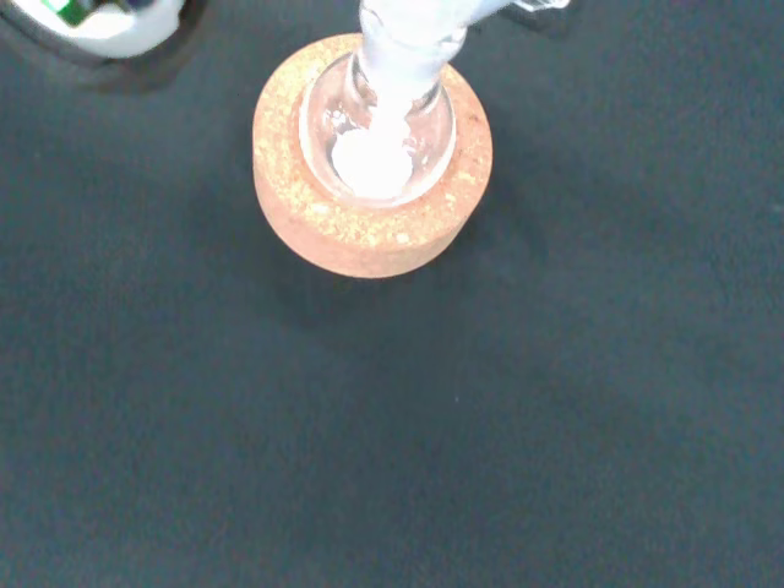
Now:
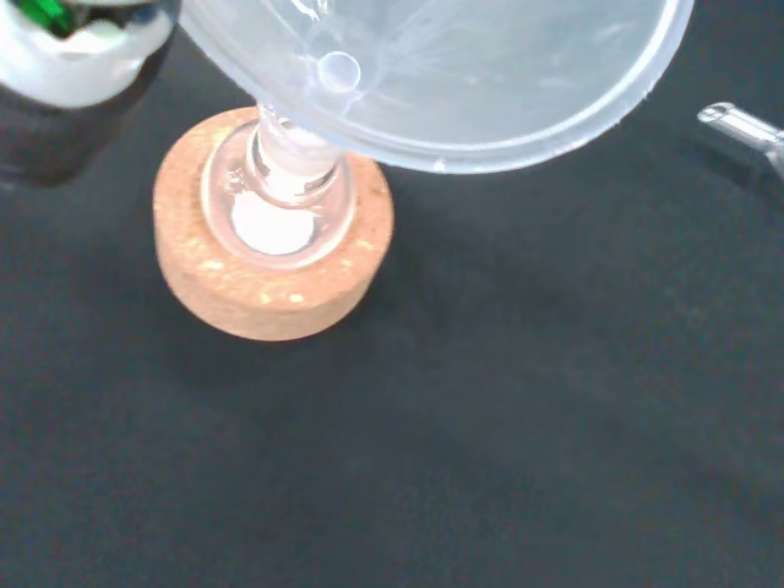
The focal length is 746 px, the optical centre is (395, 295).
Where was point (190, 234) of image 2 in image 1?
[293, 178]
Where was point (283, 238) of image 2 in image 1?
[386, 177]
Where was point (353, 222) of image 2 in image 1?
[454, 153]
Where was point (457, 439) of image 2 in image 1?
[561, 366]
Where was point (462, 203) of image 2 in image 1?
[554, 121]
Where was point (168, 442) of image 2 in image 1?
[285, 382]
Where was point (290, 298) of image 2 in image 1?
[397, 238]
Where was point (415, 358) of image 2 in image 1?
[516, 287]
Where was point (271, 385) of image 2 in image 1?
[377, 321]
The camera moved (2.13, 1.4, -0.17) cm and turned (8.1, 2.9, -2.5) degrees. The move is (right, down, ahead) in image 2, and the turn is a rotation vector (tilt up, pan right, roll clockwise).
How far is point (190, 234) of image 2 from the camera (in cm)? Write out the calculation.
Match in image 1: (293, 178)
Lens distortion: small
With the camera's turn undone = (293, 178) rotated by (-8.1, -2.9, 2.5) degrees = (259, 279)
Disparity in x = 259 - 190 = 69 px
Pixels from centre = 259 - 395 = -136 px
Depth = (focal length * move right - pixels from centre * move ahead) / disparity = (746 * 2.13 - (-136) * (-0.17)) / 69 = (1588.98 - 23.12) / 69 = 1565.86 / 69 = 22.7 cm
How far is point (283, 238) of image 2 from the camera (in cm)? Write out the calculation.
Match in image 1: (386, 177)
Lens distortion: small
With the camera's turn undone = (386, 177) rotated by (-8.1, -2.9, 2.5) degrees = (351, 282)
Disparity in x = 351 - 283 = 68 px
Pixels from centre = 351 - 395 = -44 px
Depth = (focal length * move right - pixels from centre * move ahead) / disparity = (746 * 2.13 - (-44) * (-0.17)) / 68 = (1588.98 - 7.48) / 68 = 1581.5 / 68 = 23.3 cm
